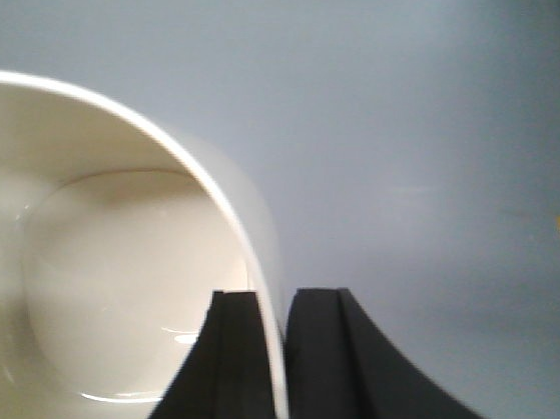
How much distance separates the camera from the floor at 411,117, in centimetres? It's about 136.5 centimetres away.
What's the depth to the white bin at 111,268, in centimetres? Around 16.9 centimetres.
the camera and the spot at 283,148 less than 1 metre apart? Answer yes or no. No
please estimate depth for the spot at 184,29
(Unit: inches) The camera is 51.1 inches from the spot at 184,29.
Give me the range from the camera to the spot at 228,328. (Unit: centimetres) Roughly 9.7 centimetres from the viewpoint.
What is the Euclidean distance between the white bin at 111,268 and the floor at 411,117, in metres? Best guess: 1.297 metres.
